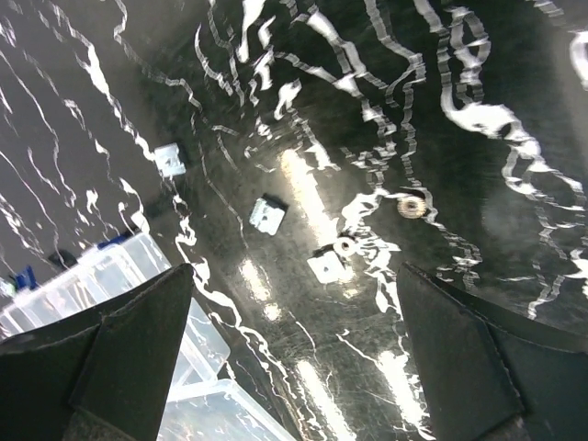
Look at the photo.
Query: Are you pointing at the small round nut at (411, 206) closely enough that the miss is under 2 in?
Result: nope
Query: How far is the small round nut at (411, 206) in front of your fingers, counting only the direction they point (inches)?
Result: around 2.3 in
